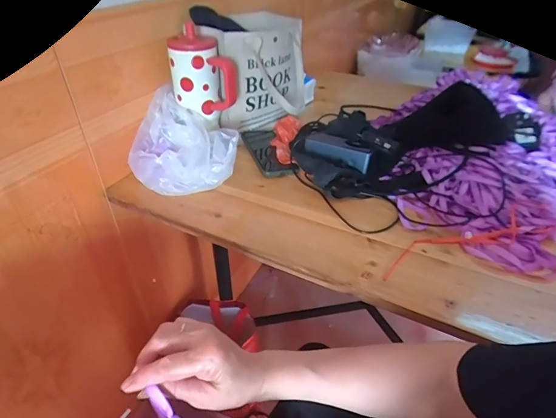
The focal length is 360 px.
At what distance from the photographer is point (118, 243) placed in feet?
2.352

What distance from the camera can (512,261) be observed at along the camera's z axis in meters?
0.504

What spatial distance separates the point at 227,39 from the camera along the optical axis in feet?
2.169

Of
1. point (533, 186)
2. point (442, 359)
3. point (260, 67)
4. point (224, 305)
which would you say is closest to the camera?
point (442, 359)

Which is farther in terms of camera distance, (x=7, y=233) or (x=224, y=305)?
(x=224, y=305)

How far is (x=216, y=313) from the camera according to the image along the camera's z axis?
3.315ft

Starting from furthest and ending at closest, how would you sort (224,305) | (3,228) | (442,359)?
(224,305), (3,228), (442,359)

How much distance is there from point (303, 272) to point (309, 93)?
63.2 cm

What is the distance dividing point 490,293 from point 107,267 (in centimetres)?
66.5

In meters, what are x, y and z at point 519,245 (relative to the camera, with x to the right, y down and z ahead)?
(0.353, 0.053, 0.525)

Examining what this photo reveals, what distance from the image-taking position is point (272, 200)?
2.050ft

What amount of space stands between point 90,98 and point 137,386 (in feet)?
1.506

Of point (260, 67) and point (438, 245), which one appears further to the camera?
point (260, 67)

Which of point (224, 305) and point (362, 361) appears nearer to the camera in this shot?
point (362, 361)

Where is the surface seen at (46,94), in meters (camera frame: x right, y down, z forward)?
(-0.330, -0.163, 0.511)

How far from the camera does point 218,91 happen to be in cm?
69.9

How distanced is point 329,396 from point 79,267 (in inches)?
19.91

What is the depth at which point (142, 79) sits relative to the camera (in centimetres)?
71.9

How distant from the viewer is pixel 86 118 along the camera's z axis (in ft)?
1.903

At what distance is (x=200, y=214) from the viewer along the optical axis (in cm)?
59.6

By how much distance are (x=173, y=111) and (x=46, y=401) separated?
58.0 cm

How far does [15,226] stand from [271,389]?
0.437 metres

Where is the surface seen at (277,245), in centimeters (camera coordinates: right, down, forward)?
(-0.1, 5.4, 53.7)
